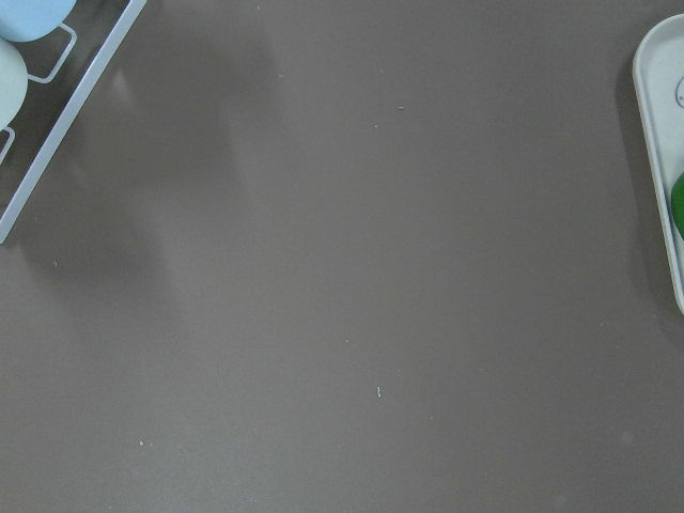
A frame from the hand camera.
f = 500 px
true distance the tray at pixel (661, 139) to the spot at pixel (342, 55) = 229 millimetres
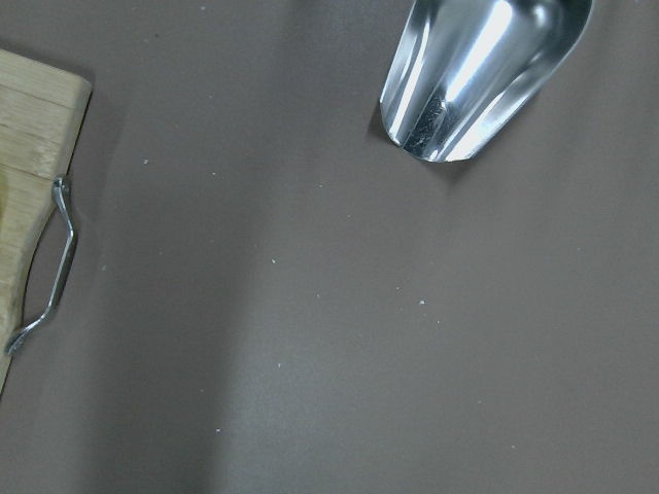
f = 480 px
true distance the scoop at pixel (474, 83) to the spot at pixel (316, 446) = 258 millimetres
